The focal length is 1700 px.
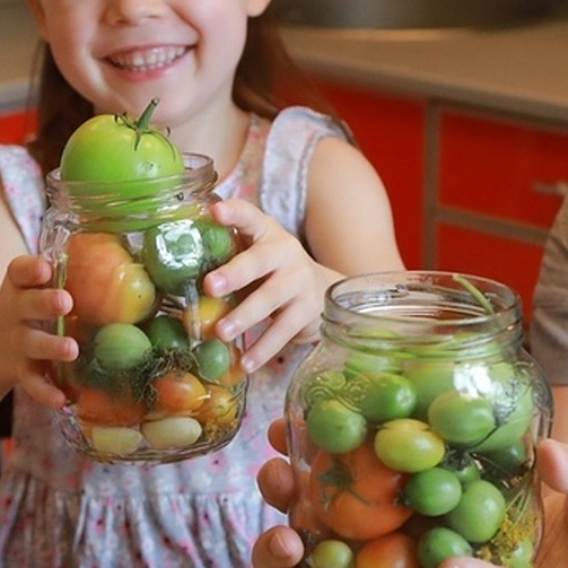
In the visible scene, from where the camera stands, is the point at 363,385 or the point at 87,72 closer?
the point at 363,385

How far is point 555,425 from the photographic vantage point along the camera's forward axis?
4.68 feet

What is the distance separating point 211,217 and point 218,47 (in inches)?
16.8

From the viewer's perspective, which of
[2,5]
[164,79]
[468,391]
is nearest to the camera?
[468,391]

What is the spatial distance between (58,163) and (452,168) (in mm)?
1256

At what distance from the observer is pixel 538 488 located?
2.98 feet

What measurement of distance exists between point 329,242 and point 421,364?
701 millimetres

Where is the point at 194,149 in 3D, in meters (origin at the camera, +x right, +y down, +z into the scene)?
(-0.08, -0.12, 1.56)

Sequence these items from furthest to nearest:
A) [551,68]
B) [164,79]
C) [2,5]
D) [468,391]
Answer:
[2,5], [551,68], [164,79], [468,391]

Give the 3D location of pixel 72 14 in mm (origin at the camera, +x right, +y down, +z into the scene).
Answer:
(-172, -219, 1381)

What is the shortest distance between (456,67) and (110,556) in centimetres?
142

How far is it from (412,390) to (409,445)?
0.03 metres

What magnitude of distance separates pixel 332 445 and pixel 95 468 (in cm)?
74

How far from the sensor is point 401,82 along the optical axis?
273 cm

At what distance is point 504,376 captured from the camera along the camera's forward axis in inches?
33.6

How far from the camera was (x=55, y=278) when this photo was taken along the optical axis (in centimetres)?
101

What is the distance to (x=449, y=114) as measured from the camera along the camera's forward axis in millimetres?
2722

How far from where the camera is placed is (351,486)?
0.85m

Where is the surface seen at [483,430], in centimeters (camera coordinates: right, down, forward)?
(10, 7, 83)

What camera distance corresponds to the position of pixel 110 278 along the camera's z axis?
96 centimetres

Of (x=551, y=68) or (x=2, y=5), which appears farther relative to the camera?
(x=2, y=5)

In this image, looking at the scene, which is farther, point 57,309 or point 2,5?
point 2,5

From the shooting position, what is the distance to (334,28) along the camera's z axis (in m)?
3.34
